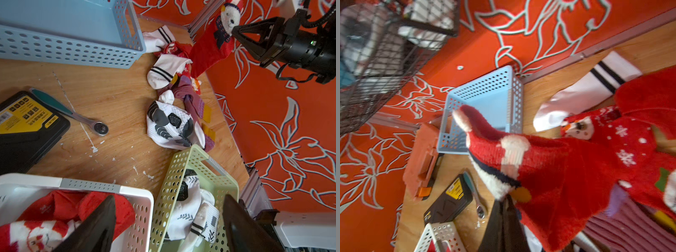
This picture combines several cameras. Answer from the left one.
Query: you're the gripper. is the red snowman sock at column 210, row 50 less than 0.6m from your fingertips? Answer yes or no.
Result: yes
